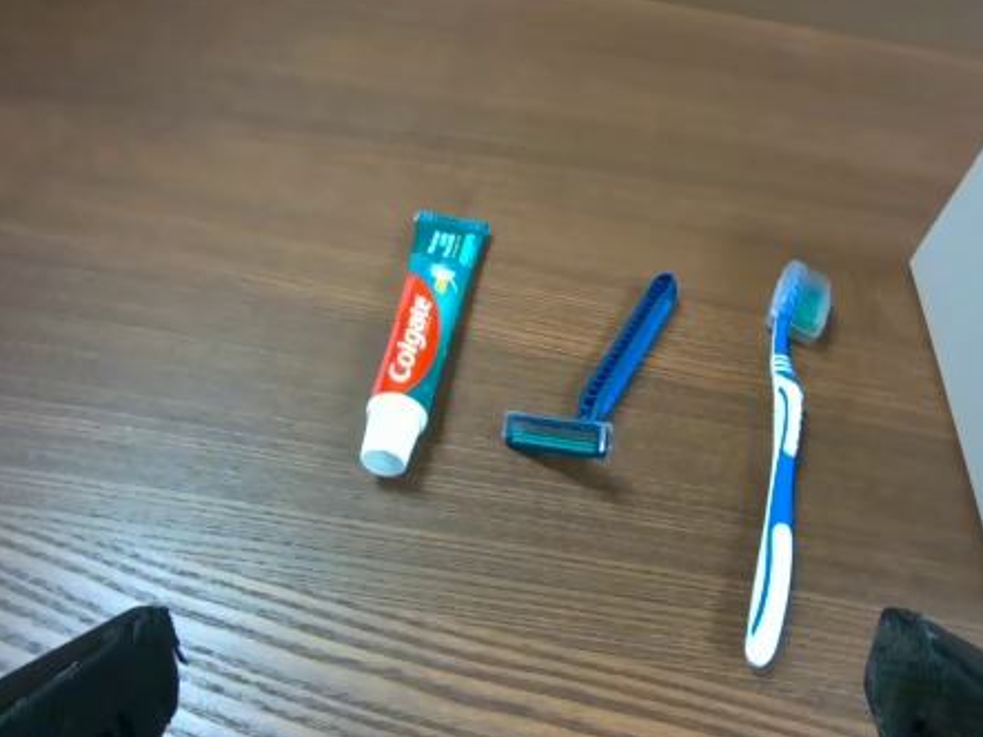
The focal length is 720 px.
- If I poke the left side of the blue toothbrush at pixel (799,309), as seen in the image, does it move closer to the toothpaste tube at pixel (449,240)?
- No.
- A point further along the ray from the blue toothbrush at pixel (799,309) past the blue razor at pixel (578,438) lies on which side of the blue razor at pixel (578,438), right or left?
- Left.
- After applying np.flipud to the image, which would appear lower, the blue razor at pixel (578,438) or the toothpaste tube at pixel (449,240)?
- The toothpaste tube.
